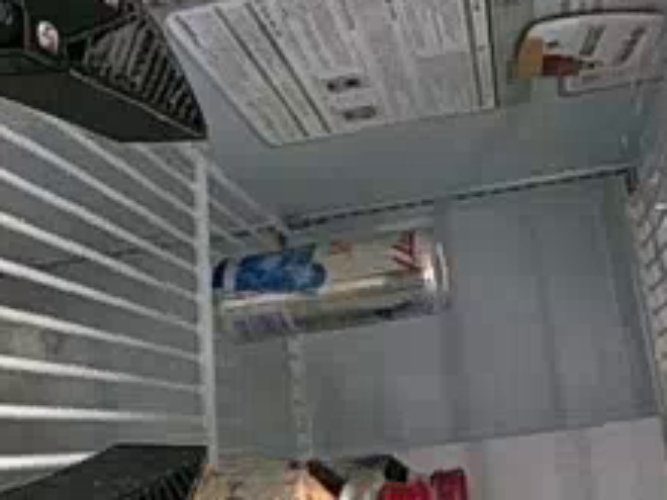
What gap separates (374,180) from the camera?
481mm

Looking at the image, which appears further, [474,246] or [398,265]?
[474,246]

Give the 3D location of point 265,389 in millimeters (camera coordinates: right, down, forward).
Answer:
(-47, 100, 475)

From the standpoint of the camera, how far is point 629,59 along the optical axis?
0.337 m

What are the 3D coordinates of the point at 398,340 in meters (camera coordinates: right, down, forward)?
(0.054, 0.074, 0.532)

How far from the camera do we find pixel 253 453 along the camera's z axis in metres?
0.446

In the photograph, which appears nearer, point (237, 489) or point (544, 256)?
point (237, 489)

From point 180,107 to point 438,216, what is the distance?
1.289 feet

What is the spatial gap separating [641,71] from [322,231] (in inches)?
11.33

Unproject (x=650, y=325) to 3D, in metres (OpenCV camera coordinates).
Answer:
(0.237, 0.056, 0.463)

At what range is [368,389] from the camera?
1.738ft

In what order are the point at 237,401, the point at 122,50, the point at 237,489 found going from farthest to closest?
1. the point at 237,401
2. the point at 237,489
3. the point at 122,50

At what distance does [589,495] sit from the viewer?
0.446 metres

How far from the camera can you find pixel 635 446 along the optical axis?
0.445m

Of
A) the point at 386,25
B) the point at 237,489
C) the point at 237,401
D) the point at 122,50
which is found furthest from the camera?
the point at 237,401

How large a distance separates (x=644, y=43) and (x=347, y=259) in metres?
0.194

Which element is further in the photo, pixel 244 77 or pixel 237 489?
pixel 244 77

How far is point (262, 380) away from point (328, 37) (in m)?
0.251

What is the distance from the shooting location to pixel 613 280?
493 millimetres

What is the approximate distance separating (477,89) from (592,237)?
202mm

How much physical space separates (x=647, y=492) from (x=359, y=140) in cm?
31.8

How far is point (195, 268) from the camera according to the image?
39.1 centimetres

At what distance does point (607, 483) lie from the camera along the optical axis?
1.458ft
